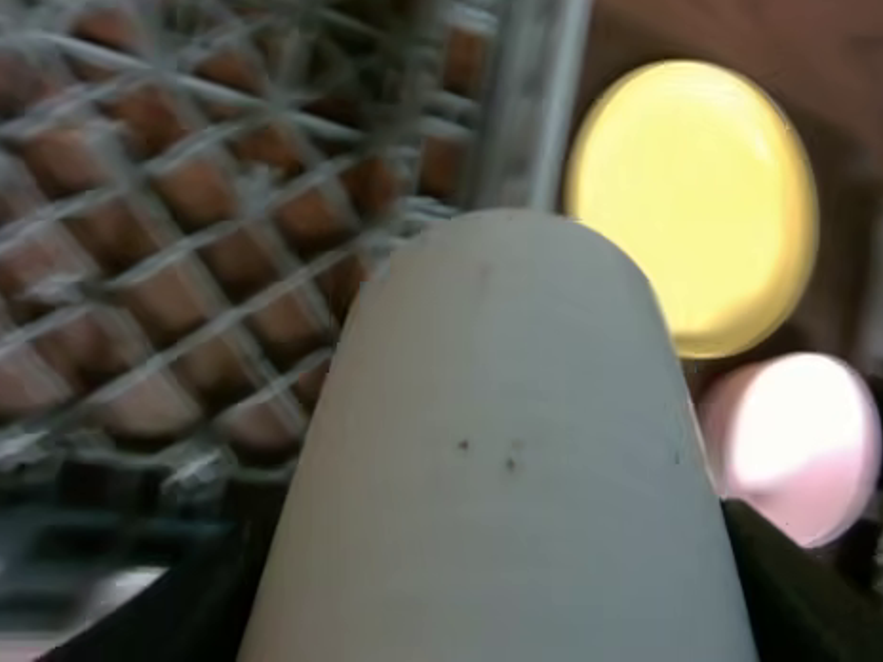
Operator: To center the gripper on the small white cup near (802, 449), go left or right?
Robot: Right!
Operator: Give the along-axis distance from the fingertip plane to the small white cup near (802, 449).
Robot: Something like 27.7cm.
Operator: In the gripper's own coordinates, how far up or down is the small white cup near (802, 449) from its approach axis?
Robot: It's 19.9cm down.
